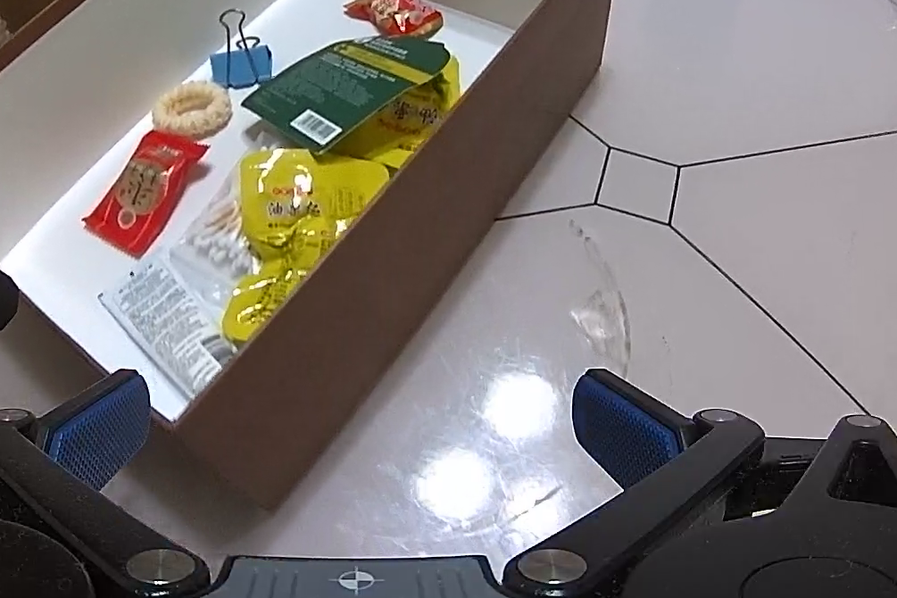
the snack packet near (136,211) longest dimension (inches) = 3.0
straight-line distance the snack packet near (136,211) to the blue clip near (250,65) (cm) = 12.7
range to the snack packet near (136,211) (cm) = 38.0
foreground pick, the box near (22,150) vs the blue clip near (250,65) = box
